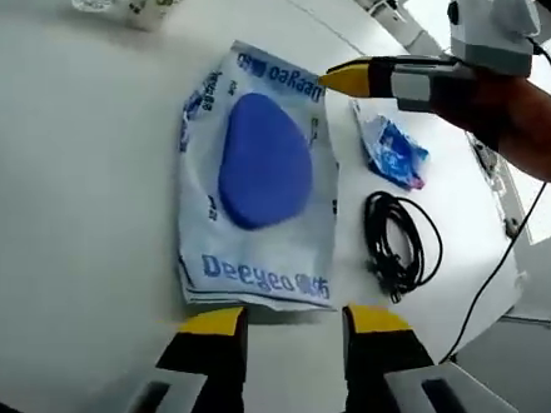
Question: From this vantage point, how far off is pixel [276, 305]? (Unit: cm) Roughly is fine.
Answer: 14 centimetres.

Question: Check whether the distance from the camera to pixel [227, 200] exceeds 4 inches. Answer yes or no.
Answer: Yes.

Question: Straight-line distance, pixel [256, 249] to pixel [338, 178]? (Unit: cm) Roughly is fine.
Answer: 11 centimetres.

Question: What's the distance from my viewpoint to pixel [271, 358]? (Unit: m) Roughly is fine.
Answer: 0.14 metres.

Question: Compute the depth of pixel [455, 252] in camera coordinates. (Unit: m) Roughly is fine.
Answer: 0.38 metres.

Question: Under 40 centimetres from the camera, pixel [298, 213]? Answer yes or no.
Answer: Yes.

